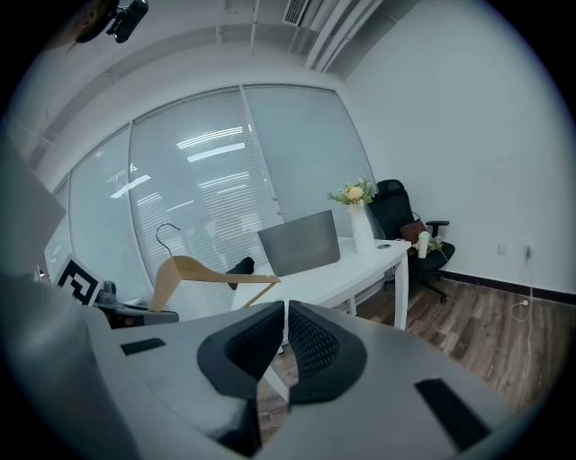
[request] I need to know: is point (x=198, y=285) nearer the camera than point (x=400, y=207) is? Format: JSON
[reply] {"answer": true}
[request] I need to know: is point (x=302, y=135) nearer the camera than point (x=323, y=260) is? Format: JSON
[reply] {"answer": false}
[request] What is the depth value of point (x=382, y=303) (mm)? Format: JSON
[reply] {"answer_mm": 1038}
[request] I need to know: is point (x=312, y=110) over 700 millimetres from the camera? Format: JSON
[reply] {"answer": true}
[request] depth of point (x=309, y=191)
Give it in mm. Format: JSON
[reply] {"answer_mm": 1025}
